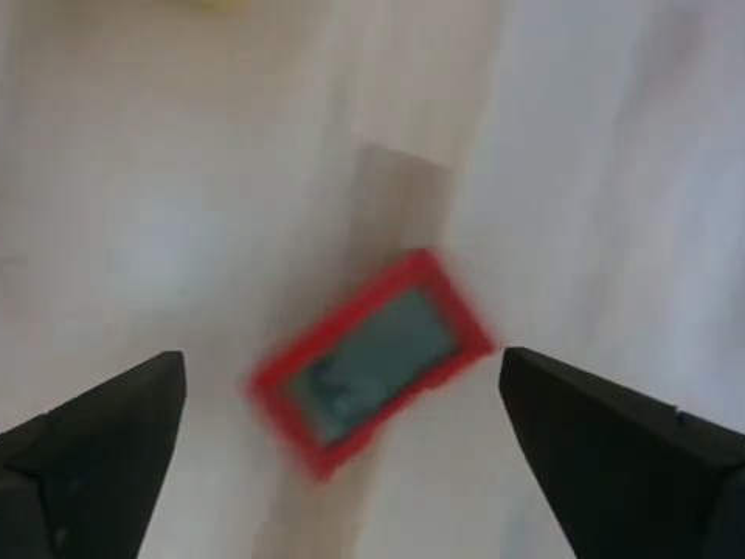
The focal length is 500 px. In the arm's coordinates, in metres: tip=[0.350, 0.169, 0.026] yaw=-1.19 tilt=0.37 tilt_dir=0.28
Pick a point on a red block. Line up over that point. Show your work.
Red block: pixel (371, 361)
Spot straight below the gripper: (335, 352)
Error right in the image ≈ 0.011 m
Error up in the image ≈ -0.002 m
Image right, in the arm's axes = (cos(yaw), sin(yaw)) = (cos(-1.19), sin(-1.19)) = (0.372, -0.928)
Image up, in the arm's axes = (-sin(yaw), cos(yaw)) = (0.928, 0.372)
Move = error right × image right + error up × image up = 0.011 × (0.372, -0.928) + (-0.002) × (0.928, 0.372) = (0.002, -0.011) m
Goal = tip + move = (0.350, 0.169) + (0.002, -0.011) = (0.352, 0.158) m
Distance to move = √(0.002² + (-0.011)²) = 0.011 m
Lined up already (within 0.02 m)? 0.011 < 0.02, so yes
